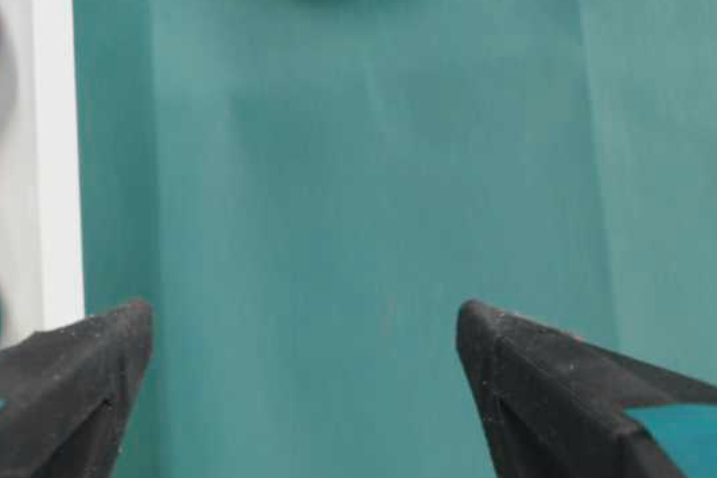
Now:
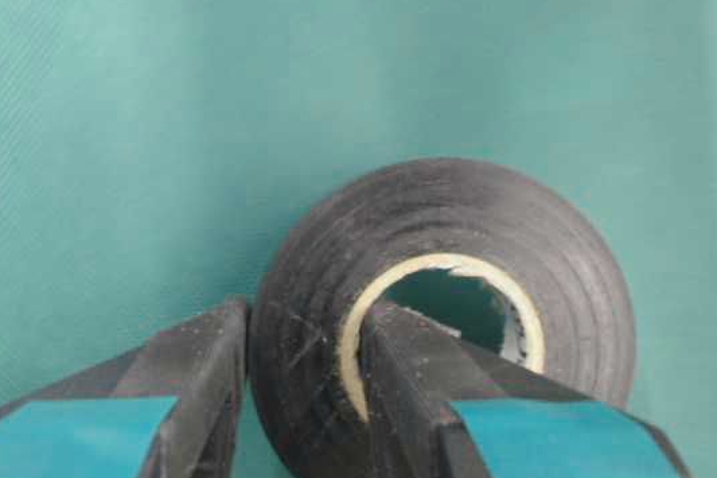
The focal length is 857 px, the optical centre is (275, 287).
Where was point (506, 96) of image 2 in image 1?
out of view
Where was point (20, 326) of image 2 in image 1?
out of view
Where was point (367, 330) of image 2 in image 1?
moved
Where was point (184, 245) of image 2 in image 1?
out of view
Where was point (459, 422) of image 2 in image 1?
on the gripper
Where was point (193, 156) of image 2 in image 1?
out of view
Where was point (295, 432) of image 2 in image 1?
out of view
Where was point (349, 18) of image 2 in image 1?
out of view
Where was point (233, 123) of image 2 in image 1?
out of view
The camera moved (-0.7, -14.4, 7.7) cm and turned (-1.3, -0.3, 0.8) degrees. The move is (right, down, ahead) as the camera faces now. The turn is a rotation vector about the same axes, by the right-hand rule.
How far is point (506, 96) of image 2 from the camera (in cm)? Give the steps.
Match in image 1: out of view, so can't triangulate
Depth ≈ 18.8 cm
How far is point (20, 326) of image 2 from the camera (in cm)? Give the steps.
Match in image 1: out of view, so can't triangulate
Depth ≈ 19.3 cm
